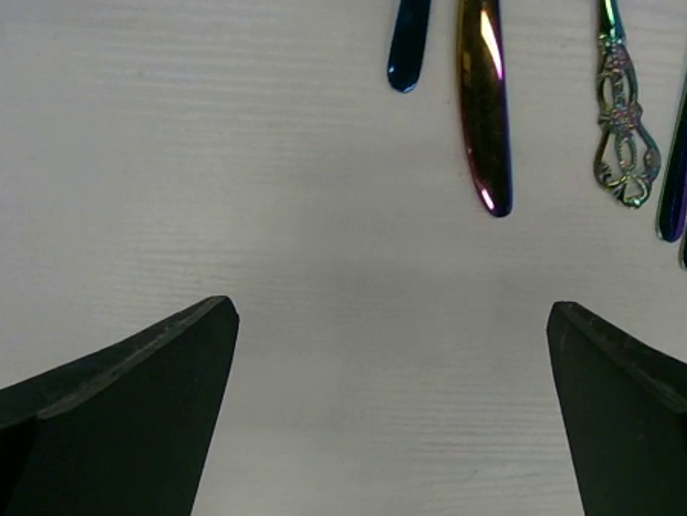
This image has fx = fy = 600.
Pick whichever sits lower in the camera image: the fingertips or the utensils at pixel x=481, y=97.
the fingertips
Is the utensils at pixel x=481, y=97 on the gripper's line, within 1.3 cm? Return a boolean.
false
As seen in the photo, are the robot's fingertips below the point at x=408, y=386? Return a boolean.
false
